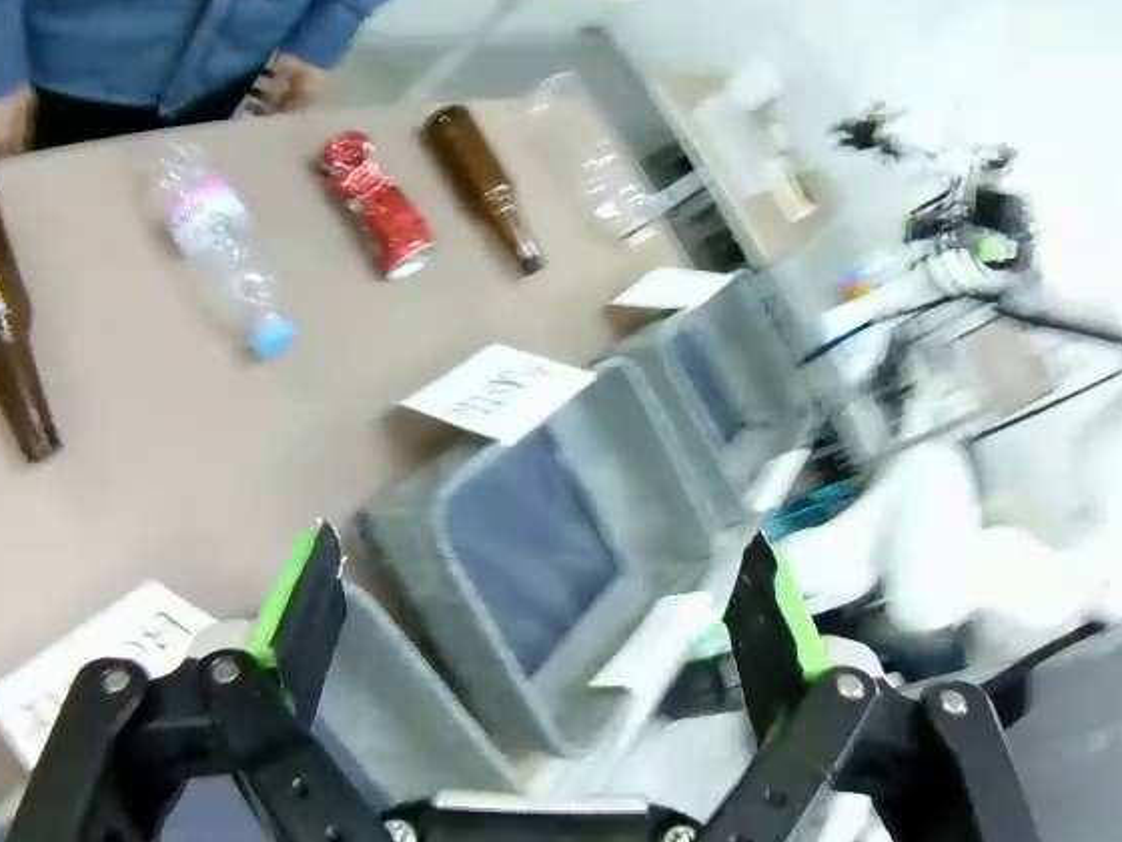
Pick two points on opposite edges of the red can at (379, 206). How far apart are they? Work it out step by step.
Actual span ~ 13.6 cm
Endpoints: (338, 137), (417, 270)
Span in pixels = sqrt((417 - 338)**2 + (270 - 137)**2) = 155 px
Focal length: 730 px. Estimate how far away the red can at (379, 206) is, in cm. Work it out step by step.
Depth = focal length * actual span / span in pixels = 730 * 13.6 / 155 = 64.1 cm
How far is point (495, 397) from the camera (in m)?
0.552
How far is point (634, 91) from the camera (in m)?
3.250
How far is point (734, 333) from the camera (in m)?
0.927
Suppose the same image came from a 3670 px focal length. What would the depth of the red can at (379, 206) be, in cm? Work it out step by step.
Depth = focal length * actual span / span in pixels = 3670 * 13.6 / 155 = 322.0 cm
